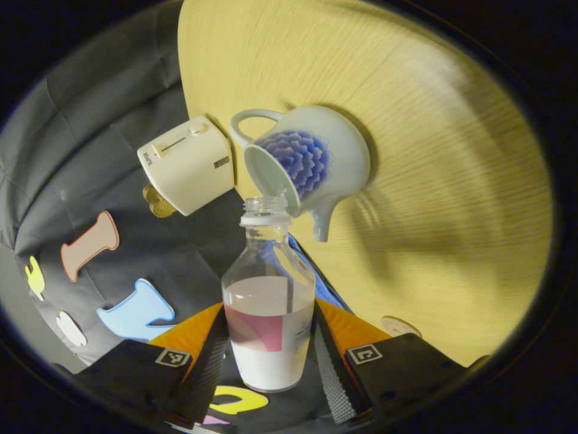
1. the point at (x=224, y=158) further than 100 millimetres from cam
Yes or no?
Yes.
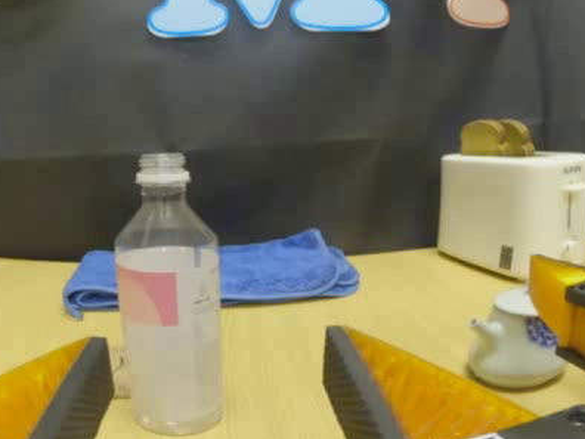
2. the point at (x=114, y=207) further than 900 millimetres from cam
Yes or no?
No.
